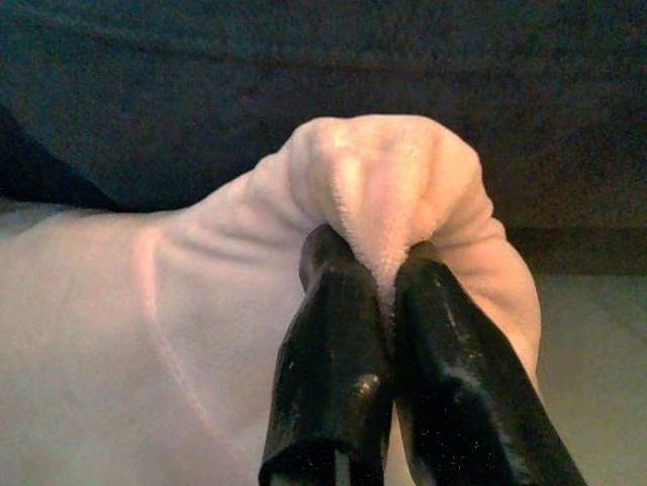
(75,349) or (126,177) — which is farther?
(126,177)

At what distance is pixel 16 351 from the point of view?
0.149 metres

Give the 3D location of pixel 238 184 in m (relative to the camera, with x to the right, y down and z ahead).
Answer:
(-0.028, -0.018, 0.136)

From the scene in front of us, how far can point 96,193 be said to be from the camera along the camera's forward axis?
0.189 m

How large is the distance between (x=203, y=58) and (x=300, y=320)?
105 millimetres

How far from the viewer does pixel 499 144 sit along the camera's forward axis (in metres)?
0.148

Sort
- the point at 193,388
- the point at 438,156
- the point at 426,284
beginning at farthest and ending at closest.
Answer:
the point at 193,388 → the point at 438,156 → the point at 426,284

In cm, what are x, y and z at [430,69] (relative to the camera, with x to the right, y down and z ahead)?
(3.3, -5.2, 12.4)

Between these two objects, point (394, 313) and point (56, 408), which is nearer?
point (394, 313)

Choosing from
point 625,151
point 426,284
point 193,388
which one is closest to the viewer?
point 426,284

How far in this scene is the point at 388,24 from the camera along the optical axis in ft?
0.382

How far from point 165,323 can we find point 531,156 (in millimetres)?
144

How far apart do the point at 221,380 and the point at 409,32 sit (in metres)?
0.115

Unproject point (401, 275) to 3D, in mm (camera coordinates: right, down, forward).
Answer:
(14, 7, 73)

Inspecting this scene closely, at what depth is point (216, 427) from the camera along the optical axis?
11.9cm

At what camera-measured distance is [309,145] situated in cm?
11.1

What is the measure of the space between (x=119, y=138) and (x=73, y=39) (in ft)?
0.120

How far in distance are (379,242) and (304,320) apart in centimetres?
2.2

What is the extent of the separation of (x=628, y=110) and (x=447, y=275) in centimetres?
12.0

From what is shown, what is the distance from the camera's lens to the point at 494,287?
118mm

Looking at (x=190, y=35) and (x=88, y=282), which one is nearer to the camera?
(x=190, y=35)

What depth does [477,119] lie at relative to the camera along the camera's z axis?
5.42 inches

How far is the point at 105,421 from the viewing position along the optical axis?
128 millimetres
